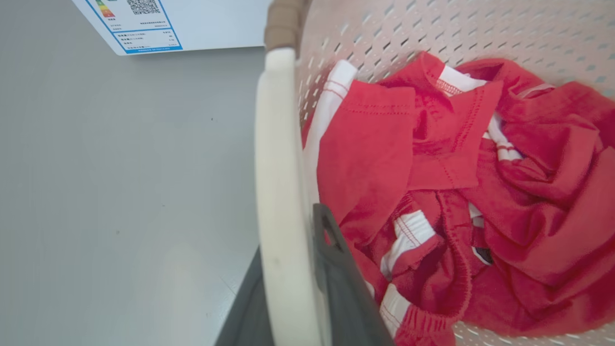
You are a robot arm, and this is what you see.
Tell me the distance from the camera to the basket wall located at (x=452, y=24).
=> 16.7 cm
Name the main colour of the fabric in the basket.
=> Red
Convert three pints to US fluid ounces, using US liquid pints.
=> 48 US fluid ounces
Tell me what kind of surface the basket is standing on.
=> It stands on a smooth, plain grey floor.
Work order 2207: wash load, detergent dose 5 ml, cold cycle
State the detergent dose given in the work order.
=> The detergent dose is 5 ml.
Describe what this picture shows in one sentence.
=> A dark gripper is at the rim of a perforated laundry basket holding red clothing with white trim, with a white object bearing a label and QR code nearby.
